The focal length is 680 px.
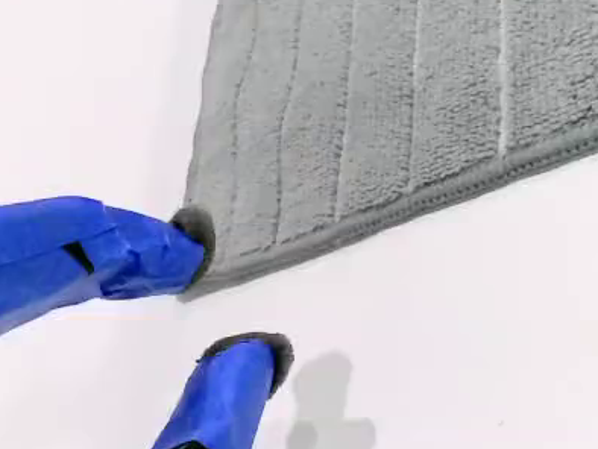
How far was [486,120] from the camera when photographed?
0.18 m

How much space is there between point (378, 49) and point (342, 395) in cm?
11.0

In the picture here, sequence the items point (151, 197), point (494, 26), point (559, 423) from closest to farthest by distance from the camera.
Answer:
point (559, 423) → point (494, 26) → point (151, 197)

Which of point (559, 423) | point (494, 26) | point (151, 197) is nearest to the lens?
point (559, 423)

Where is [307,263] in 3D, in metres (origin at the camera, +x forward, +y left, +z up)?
(0.214, -0.003, -0.012)

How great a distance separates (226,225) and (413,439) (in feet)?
0.37

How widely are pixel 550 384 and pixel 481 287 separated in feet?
0.10

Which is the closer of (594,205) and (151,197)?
(594,205)

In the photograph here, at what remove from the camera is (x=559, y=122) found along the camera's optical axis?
16.4cm

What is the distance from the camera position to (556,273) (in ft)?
0.50

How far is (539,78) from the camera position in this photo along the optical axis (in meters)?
0.17

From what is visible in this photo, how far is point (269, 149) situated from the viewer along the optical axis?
24.7 cm

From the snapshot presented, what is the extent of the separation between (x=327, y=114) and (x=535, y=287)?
0.10 m

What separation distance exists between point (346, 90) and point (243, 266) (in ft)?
0.22

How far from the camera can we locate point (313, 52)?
0.25 metres

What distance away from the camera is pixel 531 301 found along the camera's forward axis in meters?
0.15

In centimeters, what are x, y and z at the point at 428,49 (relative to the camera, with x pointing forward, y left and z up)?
(20.6, -3.8, 5.2)

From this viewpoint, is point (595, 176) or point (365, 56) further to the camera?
point (365, 56)

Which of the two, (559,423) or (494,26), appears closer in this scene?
(559,423)

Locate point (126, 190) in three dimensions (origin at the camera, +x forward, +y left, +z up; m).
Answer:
(0.324, 0.080, 0.016)

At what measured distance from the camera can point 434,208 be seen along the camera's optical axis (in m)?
0.19

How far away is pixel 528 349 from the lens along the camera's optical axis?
150mm
